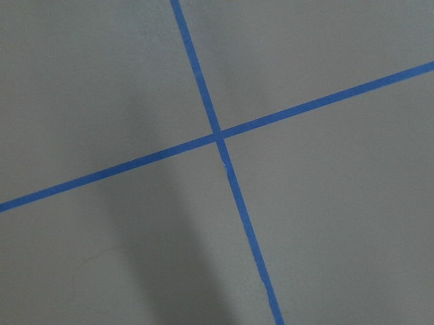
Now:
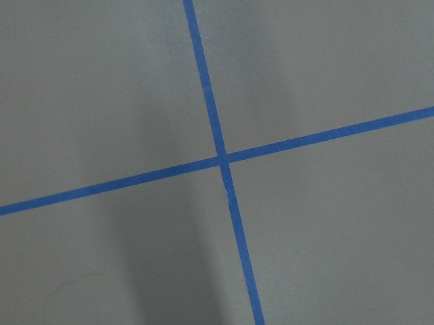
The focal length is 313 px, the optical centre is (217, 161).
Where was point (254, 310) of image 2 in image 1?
[258, 265]
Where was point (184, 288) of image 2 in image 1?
[194, 252]
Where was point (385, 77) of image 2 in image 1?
[355, 49]
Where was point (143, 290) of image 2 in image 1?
[158, 259]
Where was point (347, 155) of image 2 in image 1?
[327, 122]
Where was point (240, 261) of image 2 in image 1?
[241, 223]
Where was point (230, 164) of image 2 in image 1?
[225, 139]
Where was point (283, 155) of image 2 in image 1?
[271, 127]
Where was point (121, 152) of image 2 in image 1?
[125, 138]
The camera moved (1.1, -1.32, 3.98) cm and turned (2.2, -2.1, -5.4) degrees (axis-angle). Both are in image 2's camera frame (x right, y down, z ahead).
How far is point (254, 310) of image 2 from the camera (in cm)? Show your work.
In image 1: (258, 265)
Lens distortion: small
Without the rotation = (258, 265) rotated by (-2.2, 2.1, 5.4) degrees = (260, 283)
Parallax in y = 283 - 310 = -27 px
Pixels from centre = 283 - 161 = 122 px
Depth = (focal length * move down - pixels from centre * move ahead) / parallax = (313 * (-1.32) - 122 * 3.98) / (-27) = (-413.16 - 485.56) / (-27) = -898.72 / (-27) = 33.3 cm
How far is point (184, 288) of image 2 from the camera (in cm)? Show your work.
In image 1: (194, 252)
Lens distortion: small
Without the rotation = (194, 252) rotated by (-2.2, 2.1, 5.4) degrees = (196, 263)
Parallax in y = 263 - 288 = -25 px
Pixels from centre = 263 - 161 = 102 px
Depth = (focal length * move down - pixels from centre * move ahead) / parallax = (313 * (-1.32) - 102 * 3.98) / (-25) = (-413.16 - 405.96) / (-25) = -819.12 / (-25) = 32.8 cm
